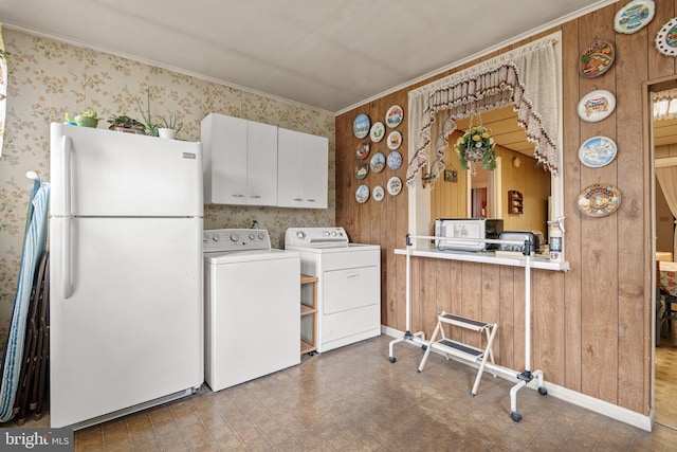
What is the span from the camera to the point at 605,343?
79.2 inches

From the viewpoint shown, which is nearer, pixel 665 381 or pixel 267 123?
pixel 665 381

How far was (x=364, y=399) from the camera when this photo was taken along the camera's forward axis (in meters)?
2.19

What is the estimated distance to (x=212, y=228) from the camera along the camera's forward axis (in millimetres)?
3062

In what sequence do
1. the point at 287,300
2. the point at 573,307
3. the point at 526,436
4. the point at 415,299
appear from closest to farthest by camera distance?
the point at 526,436
the point at 573,307
the point at 287,300
the point at 415,299

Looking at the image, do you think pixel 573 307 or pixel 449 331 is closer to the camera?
pixel 573 307

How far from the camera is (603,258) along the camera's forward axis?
2014mm

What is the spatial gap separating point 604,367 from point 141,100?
389cm

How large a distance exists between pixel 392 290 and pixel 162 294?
7.10ft

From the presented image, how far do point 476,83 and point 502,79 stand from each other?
211 millimetres

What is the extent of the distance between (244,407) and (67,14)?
111 inches

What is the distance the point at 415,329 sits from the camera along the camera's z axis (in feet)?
10.4

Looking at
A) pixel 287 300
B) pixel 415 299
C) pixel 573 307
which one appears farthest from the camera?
pixel 415 299

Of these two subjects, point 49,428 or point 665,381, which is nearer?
point 49,428

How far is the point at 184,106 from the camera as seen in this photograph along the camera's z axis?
2.94 m

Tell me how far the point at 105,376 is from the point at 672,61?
364cm

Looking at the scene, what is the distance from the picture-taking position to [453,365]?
2.71m

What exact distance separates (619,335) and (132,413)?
3021mm

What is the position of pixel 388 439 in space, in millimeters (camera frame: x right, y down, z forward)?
(278, 1182, 1792)

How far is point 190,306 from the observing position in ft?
7.09

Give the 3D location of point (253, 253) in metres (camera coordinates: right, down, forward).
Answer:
(-0.68, 0.22, 2.59)

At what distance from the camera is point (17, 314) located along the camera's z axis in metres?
1.94

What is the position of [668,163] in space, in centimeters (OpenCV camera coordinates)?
(503, -95, 495)
